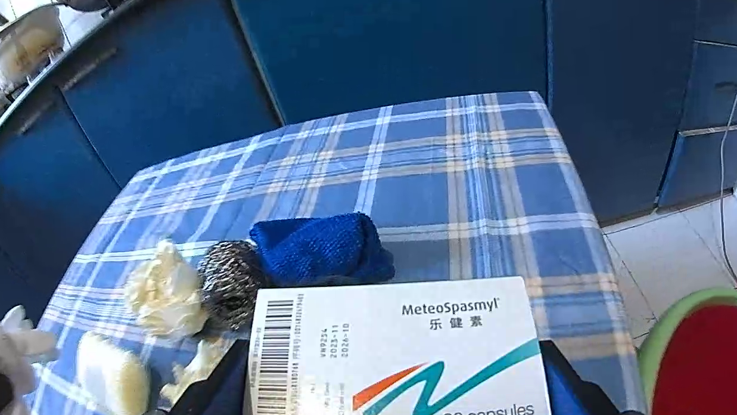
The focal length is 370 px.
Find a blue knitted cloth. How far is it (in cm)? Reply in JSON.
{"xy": [333, 249], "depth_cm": 19.7}
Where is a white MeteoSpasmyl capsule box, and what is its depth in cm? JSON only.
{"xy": [386, 362], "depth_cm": 9.9}
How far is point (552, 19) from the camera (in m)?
0.47
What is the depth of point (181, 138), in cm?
55.0
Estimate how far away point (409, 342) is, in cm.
10.2
